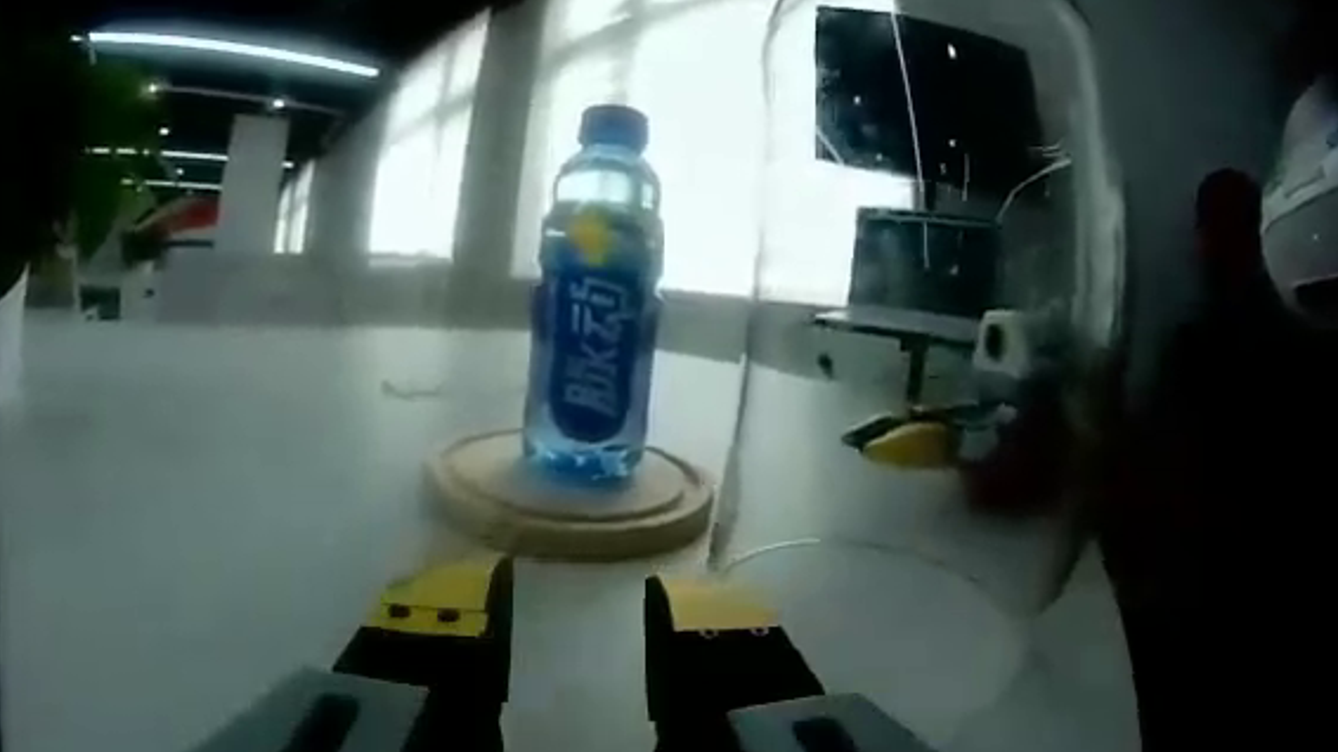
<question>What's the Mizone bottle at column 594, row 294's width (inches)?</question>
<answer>2.7 inches</answer>
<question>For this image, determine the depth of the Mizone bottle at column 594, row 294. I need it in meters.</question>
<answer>0.251 meters</answer>
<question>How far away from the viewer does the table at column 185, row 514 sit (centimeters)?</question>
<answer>18.1 centimeters</answer>
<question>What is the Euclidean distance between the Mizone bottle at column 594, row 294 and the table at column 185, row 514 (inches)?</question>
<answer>9.8 inches</answer>
